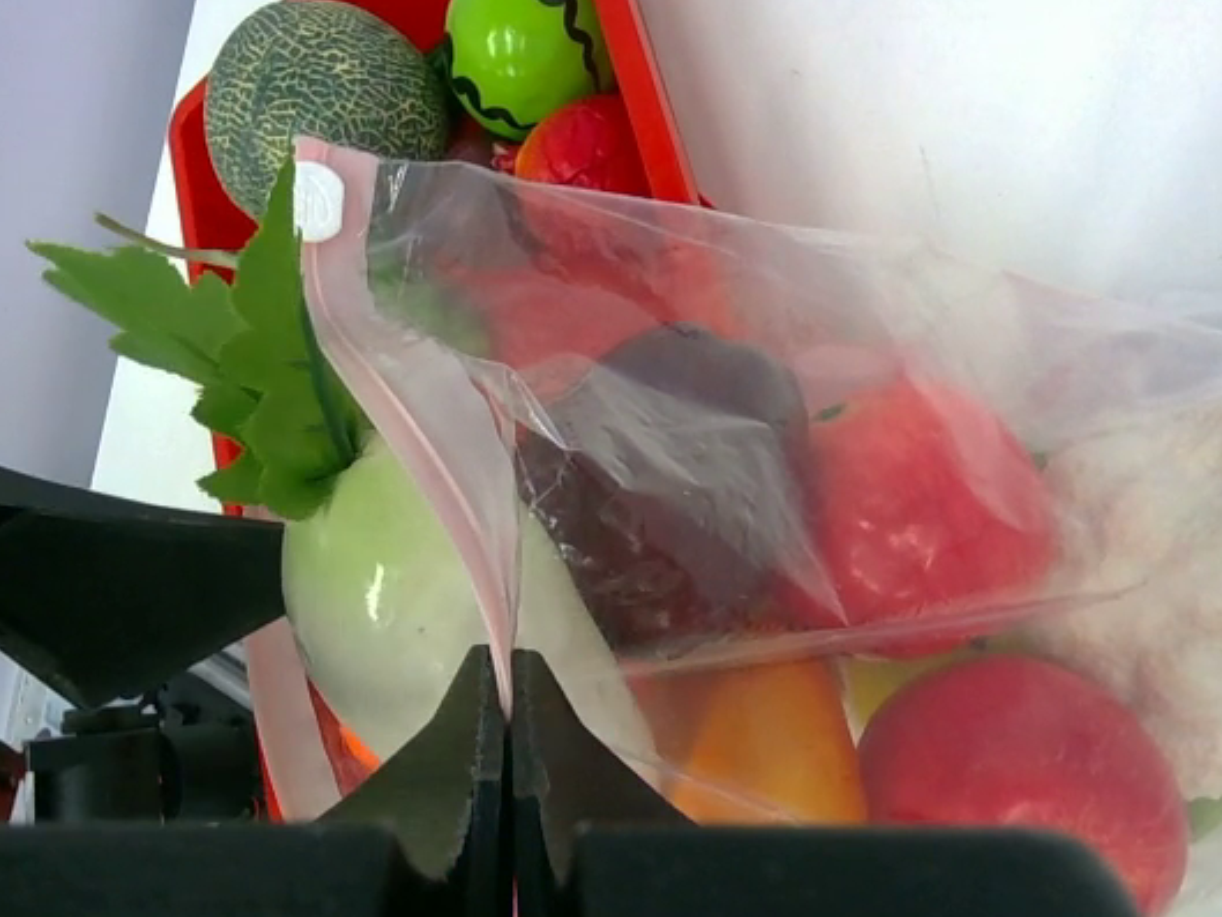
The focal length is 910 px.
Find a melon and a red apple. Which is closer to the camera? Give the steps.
Melon: pixel (326, 70), depth ≈ 40.1 cm
Red apple: pixel (1008, 737), depth ≈ 23.3 cm
Depths: 23.3 < 40.1
Closer to the camera: red apple
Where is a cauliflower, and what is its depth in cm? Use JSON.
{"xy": [1151, 495], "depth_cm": 28.9}
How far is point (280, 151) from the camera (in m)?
0.407
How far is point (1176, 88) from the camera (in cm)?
31.0
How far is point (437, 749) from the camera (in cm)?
10.0
